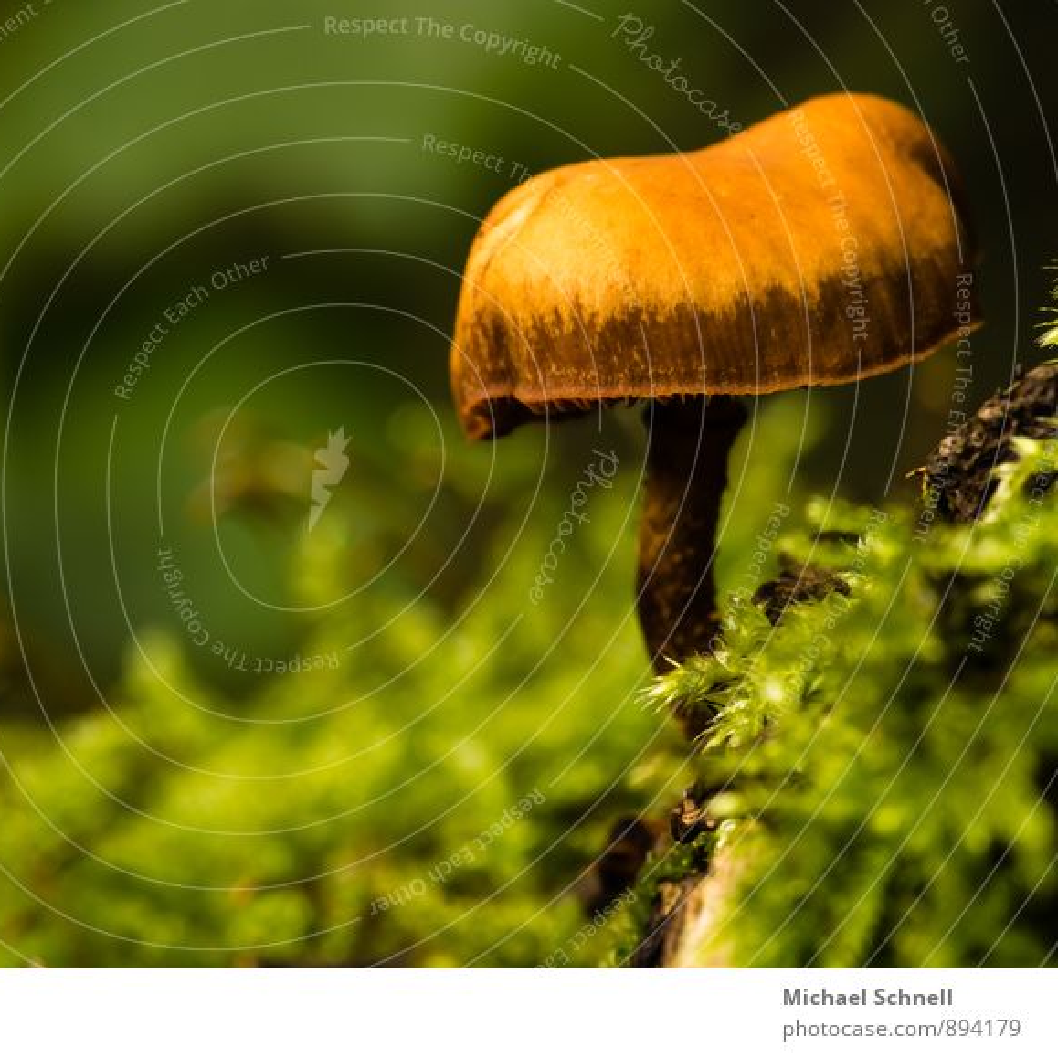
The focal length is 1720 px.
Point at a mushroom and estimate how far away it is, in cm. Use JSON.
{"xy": [713, 302], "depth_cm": 8.9}
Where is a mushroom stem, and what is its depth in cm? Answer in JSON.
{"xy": [684, 525], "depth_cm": 10.1}
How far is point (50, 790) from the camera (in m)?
0.13
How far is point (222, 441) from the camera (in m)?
0.15
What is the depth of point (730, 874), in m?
0.09
